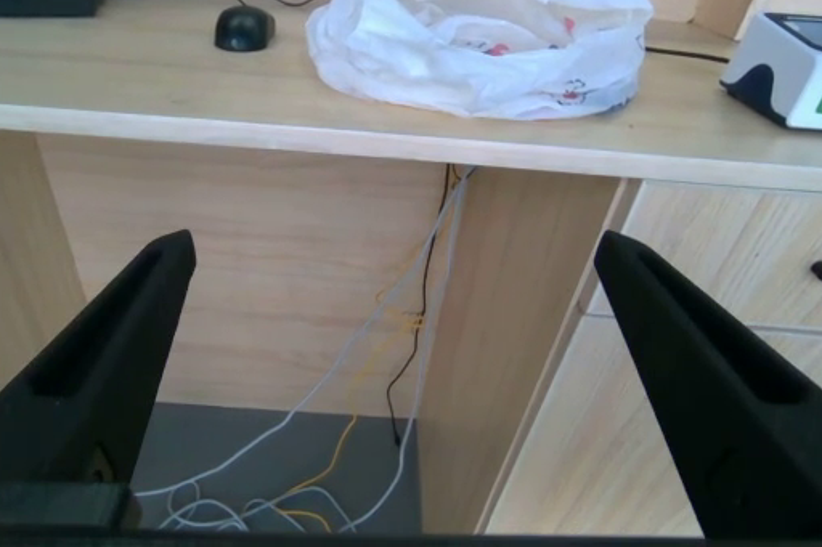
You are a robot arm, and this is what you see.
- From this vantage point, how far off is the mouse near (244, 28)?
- About 52.1 centimetres
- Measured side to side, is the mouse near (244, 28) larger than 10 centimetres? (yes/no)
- No
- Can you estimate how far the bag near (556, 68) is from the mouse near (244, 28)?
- About 30.7 centimetres
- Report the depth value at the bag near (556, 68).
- About 37.9 centimetres
